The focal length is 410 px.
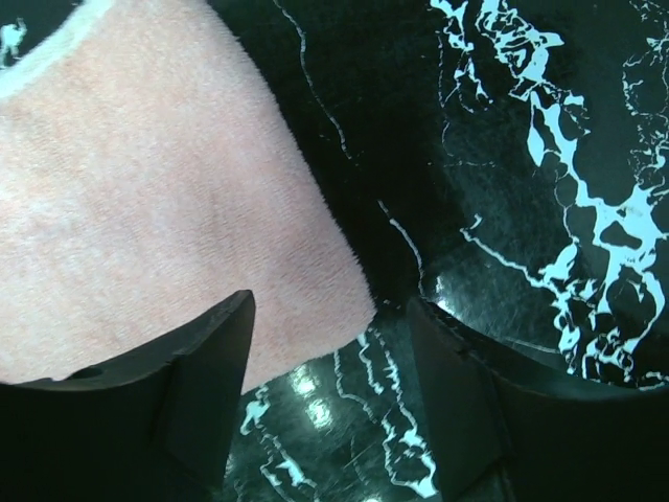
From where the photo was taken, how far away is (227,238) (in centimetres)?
16.8

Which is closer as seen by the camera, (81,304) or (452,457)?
(452,457)

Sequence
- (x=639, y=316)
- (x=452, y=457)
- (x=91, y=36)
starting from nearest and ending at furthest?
(x=452, y=457) → (x=91, y=36) → (x=639, y=316)

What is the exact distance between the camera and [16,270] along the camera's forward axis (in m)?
0.18

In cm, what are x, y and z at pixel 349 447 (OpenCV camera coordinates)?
(0.7, 9.8, 20.8)

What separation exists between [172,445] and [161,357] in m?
0.02

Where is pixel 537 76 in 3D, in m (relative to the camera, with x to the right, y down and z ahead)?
(0.084, -0.074, 0.167)

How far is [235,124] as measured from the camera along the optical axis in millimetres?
161

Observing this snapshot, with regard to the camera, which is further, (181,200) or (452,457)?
(181,200)

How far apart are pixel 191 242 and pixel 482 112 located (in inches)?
5.29

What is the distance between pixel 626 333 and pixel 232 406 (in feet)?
0.58

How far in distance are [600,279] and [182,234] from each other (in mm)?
184

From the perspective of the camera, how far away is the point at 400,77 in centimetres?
17.2

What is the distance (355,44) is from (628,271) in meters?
0.15

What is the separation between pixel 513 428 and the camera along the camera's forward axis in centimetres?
6.2

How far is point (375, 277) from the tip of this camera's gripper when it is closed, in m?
0.05

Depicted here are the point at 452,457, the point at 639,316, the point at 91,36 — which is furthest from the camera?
the point at 639,316

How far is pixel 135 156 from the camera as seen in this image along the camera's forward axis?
17.1cm

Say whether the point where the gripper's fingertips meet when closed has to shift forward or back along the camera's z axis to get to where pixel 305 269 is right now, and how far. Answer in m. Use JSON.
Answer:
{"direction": "forward", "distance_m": 0.020}

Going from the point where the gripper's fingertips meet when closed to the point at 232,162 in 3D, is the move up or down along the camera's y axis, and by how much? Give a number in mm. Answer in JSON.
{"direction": "up", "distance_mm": 56}

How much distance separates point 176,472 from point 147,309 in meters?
0.12

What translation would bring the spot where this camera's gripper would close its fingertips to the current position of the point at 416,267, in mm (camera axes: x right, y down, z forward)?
(39, -14, 38)

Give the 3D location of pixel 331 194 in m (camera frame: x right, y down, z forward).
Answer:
(-0.002, -0.027, 0.184)

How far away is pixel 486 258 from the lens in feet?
0.60

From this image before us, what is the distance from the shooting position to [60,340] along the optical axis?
7.44 inches

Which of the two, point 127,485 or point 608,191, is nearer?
point 127,485

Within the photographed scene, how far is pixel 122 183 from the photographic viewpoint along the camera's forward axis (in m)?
0.17
